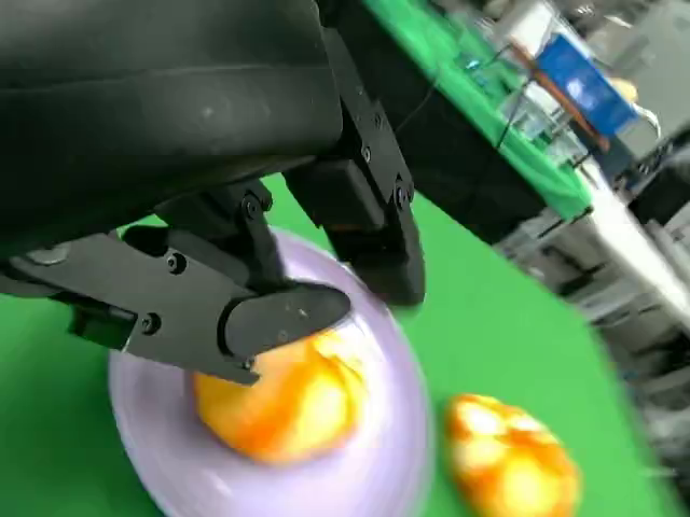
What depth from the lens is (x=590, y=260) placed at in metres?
3.562

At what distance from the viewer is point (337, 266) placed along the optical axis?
0.323 metres

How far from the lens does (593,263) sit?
354.9cm

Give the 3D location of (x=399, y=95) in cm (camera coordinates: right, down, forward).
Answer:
(9.6, -32.6, 83.4)

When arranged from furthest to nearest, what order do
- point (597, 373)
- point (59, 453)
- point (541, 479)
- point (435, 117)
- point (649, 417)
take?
point (649, 417) → point (435, 117) → point (597, 373) → point (541, 479) → point (59, 453)

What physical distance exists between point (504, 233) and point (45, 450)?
999 mm

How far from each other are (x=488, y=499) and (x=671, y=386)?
11.708 ft

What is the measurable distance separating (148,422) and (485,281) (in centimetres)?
43.9

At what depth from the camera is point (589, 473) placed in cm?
41.0

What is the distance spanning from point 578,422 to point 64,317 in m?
0.490

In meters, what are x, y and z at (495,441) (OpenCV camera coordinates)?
(0.101, 0.127, 0.295)

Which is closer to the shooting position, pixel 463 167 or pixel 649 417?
pixel 463 167

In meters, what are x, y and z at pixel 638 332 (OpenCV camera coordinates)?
(2.347, 0.591, 3.427)

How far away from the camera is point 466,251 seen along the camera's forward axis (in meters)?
0.559

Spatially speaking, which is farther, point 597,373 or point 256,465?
point 597,373

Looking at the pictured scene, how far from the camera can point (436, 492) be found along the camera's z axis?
0.277m

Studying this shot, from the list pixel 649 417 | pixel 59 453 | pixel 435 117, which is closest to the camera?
pixel 59 453

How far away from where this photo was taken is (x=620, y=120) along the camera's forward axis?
35.32 inches

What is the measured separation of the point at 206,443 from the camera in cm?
20.3

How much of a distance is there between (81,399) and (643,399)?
12.384 ft

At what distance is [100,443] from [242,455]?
6.4cm

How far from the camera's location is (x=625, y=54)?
1138mm

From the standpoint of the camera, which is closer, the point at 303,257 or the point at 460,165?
the point at 303,257
